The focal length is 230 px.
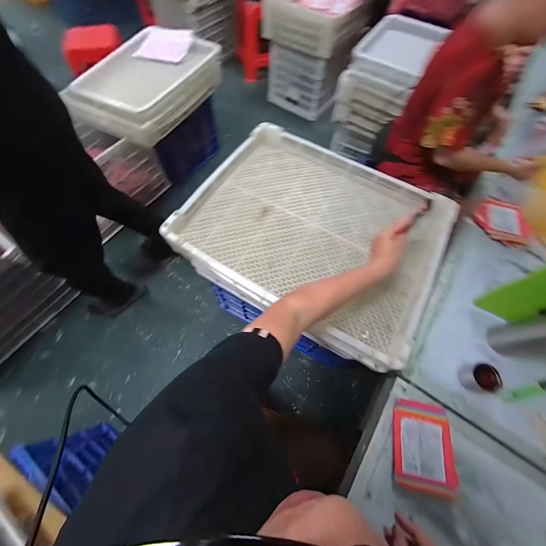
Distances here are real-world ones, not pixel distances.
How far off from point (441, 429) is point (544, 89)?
4.652ft

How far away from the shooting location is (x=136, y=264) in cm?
128.5

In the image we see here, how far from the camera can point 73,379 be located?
1.06 metres

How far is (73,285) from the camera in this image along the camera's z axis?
3.846 feet

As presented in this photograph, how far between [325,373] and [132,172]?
4.813 feet

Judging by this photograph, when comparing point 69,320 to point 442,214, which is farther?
point 69,320

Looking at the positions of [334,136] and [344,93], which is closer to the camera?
[344,93]

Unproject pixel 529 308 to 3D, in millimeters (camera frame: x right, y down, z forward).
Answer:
(553, 76, 505)

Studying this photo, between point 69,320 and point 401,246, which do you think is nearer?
point 401,246

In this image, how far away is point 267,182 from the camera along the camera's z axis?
2.386ft

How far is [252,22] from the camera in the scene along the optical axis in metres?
1.73

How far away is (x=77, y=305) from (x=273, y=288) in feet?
3.79

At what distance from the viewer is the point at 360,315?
22.45 inches

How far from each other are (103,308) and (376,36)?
1.80 meters

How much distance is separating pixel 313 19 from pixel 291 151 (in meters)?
1.29

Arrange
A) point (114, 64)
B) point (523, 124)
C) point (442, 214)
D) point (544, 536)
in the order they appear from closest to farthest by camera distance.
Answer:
point (544, 536) → point (442, 214) → point (523, 124) → point (114, 64)

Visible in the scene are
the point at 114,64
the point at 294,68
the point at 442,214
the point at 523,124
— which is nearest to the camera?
the point at 442,214

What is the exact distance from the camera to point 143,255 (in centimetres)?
130.9

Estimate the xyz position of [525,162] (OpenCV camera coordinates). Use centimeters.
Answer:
(77.2, -33.9, 71.5)

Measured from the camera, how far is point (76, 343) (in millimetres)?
1126

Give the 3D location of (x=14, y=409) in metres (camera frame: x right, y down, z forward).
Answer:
(-1.116, 0.589, 1.011)

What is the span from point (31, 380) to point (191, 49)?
1.77m

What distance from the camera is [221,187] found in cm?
70.7
